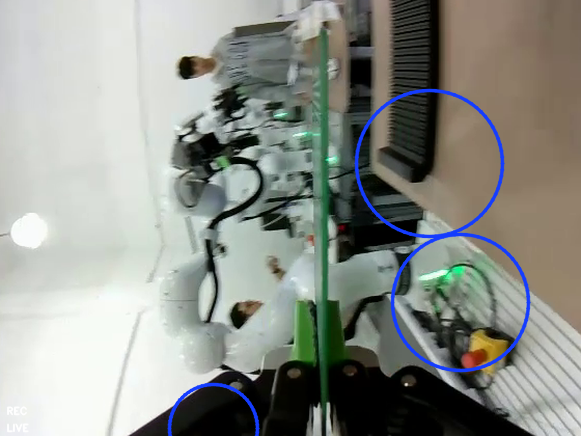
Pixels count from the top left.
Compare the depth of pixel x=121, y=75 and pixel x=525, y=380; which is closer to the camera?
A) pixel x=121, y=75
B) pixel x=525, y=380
B) pixel x=525, y=380
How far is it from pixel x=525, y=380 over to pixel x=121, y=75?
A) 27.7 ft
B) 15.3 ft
B) 15.3 ft
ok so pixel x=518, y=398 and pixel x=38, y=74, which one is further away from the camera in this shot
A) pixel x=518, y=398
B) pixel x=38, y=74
B) pixel x=38, y=74
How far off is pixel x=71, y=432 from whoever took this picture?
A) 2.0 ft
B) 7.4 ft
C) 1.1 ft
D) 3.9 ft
B) 7.4 ft
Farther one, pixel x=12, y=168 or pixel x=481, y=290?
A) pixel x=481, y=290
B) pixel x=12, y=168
B) pixel x=12, y=168
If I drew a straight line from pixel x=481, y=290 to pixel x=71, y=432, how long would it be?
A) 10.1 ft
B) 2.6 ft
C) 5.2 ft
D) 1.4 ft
A) 10.1 ft
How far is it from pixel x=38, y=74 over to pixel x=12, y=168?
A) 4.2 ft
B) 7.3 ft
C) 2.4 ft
A) 4.2 ft
